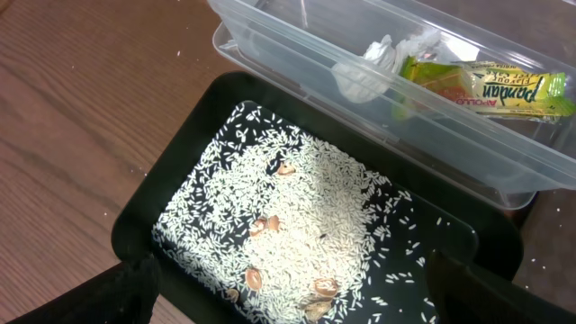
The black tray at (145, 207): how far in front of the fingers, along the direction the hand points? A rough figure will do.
Around 0.14m
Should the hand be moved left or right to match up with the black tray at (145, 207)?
Left
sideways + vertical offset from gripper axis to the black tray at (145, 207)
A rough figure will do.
Left by 0.13m, down by 0.08m
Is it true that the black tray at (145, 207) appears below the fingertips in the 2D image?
No
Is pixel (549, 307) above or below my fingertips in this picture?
Below
